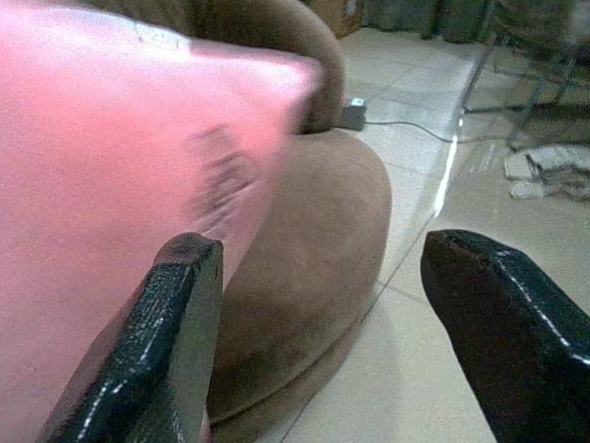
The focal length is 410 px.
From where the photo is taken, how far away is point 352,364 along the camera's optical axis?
0.873 metres

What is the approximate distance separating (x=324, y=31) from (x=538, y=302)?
87.8cm

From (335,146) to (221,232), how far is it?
2.103ft

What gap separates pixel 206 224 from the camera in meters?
0.211

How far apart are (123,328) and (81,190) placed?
11.9 centimetres

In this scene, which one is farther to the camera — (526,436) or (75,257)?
(75,257)

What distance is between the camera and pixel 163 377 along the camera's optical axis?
6.0 cm

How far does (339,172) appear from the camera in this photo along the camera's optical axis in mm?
736

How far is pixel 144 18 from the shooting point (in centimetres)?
79.0

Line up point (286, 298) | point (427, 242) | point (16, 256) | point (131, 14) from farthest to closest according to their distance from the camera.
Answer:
point (131, 14) > point (286, 298) > point (16, 256) > point (427, 242)

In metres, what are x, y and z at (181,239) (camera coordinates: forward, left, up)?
(0.096, 0.027, -0.004)

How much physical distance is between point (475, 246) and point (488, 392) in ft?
0.091

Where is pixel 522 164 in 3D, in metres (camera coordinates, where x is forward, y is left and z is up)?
(1.397, -0.781, 0.197)

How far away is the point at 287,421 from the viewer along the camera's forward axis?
78.2 centimetres

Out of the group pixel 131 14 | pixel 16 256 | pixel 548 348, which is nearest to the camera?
pixel 548 348

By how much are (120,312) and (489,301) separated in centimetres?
6.5

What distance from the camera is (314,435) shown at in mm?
767

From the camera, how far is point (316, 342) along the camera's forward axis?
59.3cm

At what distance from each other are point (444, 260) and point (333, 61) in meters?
0.828

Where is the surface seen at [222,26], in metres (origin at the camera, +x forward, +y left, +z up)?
(0.829, 0.150, 0.400)

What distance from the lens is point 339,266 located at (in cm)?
59.3

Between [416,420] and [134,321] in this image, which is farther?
[416,420]

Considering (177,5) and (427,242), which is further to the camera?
(177,5)
